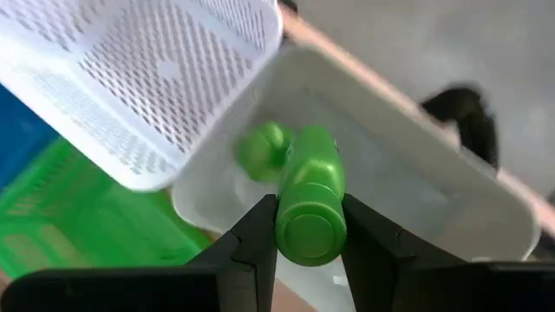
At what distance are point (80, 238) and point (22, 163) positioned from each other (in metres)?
0.082

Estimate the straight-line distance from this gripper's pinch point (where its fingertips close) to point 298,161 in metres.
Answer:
0.017

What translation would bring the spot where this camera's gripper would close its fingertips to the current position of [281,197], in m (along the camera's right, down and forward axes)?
(-0.011, -0.004, -0.011)

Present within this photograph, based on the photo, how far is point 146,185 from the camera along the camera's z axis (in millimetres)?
167

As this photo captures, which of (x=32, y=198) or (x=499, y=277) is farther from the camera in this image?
(x=32, y=198)

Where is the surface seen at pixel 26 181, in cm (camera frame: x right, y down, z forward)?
(-19.2, 1.9, 20.8)

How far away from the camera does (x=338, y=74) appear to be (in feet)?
0.590

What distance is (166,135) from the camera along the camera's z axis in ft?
0.843

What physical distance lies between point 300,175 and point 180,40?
0.709 feet

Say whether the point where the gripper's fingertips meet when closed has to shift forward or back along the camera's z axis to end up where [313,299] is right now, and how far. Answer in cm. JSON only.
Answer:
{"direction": "forward", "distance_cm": 9.1}

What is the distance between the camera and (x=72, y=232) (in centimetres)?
25.3

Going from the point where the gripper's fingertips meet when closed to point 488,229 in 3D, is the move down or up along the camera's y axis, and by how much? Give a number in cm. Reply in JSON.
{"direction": "down", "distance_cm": 3.0}

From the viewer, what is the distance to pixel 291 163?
4.54 inches

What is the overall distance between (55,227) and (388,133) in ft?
0.986

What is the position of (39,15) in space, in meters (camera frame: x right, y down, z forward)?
(-0.208, -0.120, 0.237)

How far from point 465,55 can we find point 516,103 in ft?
0.708

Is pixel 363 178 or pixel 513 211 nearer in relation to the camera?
pixel 513 211

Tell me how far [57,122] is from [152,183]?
0.079 metres

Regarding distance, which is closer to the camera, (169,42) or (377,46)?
(169,42)

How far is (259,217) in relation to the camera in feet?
0.270

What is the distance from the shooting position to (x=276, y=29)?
0.171 m

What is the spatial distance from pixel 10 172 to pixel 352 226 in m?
0.257

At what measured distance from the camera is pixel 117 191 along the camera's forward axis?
0.253 meters

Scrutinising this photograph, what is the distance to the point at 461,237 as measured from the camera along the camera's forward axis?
20.5 cm

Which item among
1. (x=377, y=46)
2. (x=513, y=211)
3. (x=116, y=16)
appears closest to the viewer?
(x=513, y=211)

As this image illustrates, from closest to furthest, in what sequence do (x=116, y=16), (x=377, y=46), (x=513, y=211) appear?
(x=513, y=211) < (x=116, y=16) < (x=377, y=46)

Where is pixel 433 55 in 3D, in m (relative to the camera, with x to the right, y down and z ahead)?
(0.464, -0.309, 0.862)
